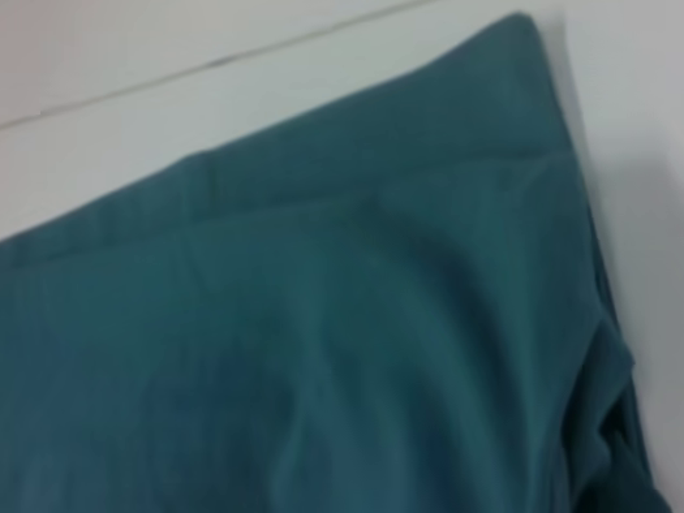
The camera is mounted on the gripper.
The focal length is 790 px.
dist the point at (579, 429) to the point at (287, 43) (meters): 0.23
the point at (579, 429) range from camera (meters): 0.24
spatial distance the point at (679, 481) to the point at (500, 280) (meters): 0.08
